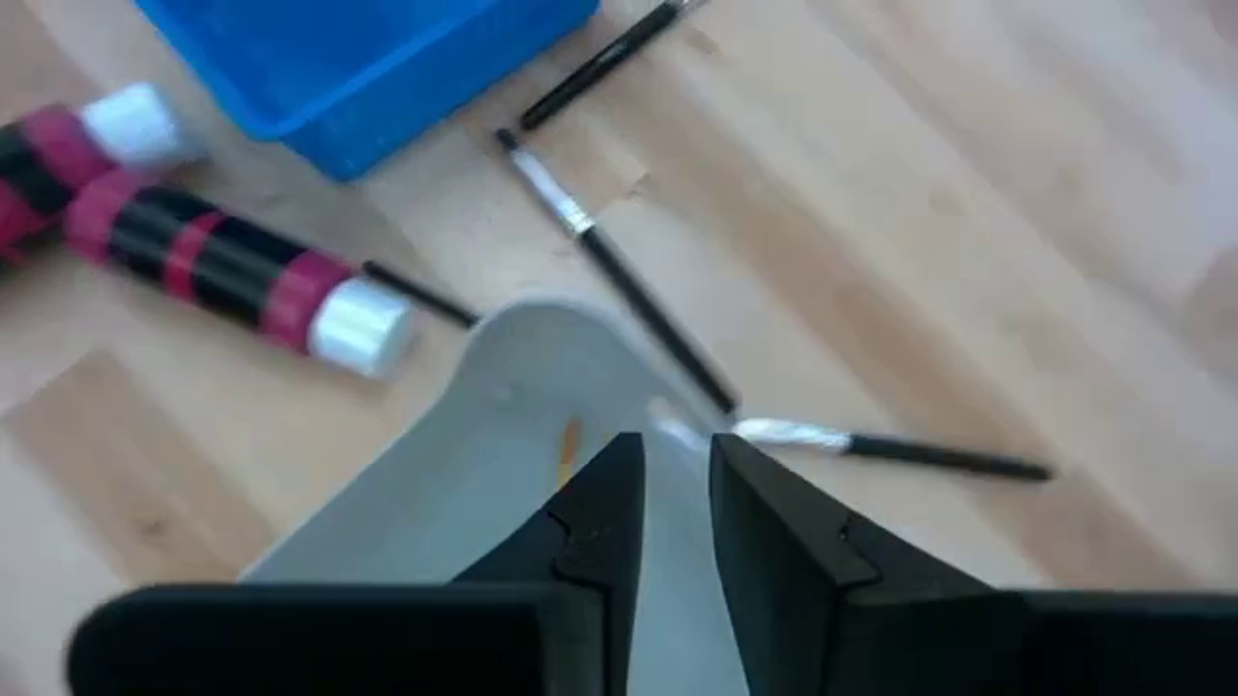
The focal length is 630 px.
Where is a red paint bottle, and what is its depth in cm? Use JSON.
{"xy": [144, 229], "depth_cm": 18.4}
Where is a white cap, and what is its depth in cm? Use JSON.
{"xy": [362, 319], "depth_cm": 19.0}
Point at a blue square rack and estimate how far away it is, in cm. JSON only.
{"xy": [401, 66], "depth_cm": 18.0}
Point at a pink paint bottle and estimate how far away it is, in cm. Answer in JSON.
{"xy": [66, 145], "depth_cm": 18.7}
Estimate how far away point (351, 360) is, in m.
0.193
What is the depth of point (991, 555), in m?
0.227
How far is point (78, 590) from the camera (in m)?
0.190
